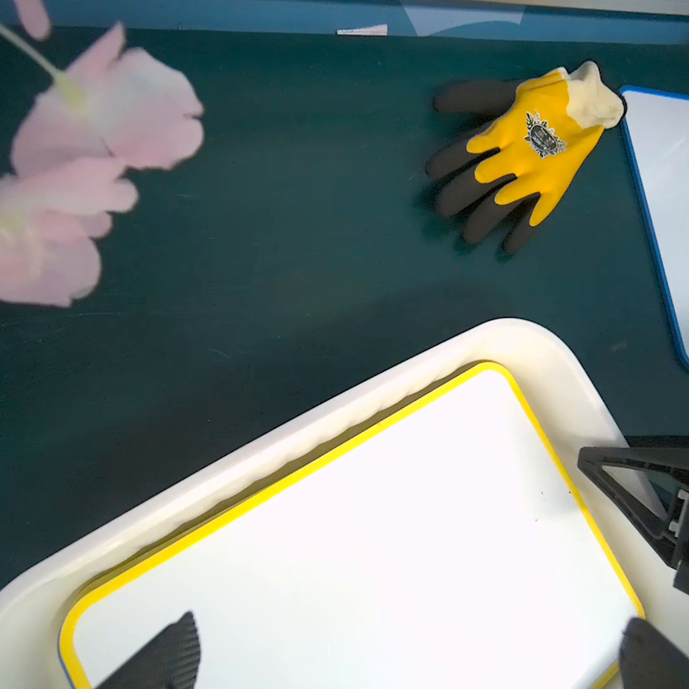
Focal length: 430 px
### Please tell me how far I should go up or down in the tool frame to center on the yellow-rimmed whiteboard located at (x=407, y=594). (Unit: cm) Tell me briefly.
The gripper should go 15.8 cm down.

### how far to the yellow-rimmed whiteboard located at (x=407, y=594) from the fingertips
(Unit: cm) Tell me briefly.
I'd put it at 20.1 cm.

